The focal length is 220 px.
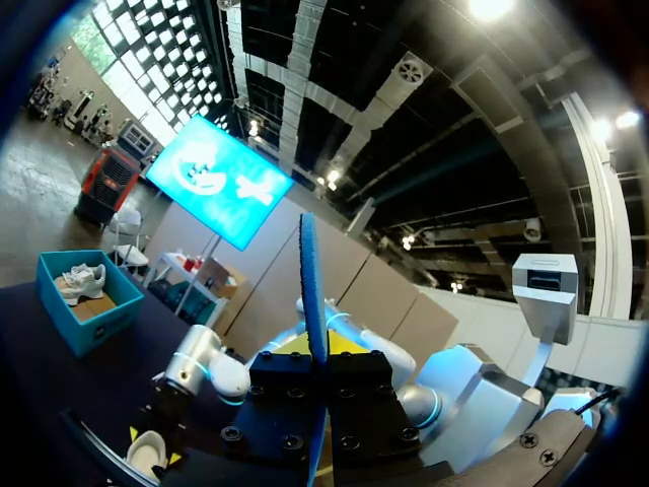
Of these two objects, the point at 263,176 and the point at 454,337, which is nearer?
the point at 263,176

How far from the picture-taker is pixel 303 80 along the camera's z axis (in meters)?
4.017

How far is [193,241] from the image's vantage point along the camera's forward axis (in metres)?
2.173

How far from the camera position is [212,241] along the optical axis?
218.6 centimetres

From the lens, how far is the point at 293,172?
802.3 centimetres

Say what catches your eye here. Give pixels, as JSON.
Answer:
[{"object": "white shoe", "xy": [146, 455]}]

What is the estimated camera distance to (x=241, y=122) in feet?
22.337

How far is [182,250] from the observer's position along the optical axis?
214.5 centimetres

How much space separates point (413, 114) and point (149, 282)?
5475mm

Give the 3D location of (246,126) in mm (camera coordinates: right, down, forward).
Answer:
(-2905, -4686, 6907)

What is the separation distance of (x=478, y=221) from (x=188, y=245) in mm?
6498

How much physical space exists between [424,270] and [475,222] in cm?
332.5

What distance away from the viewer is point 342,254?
2213 mm

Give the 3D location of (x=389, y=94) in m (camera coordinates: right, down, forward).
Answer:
(1.362, -3.113, 3.377)

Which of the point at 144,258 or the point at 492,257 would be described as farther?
the point at 492,257

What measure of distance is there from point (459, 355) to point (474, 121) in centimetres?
473.9

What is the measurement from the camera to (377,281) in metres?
2.210

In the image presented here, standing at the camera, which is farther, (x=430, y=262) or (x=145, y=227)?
(x=430, y=262)
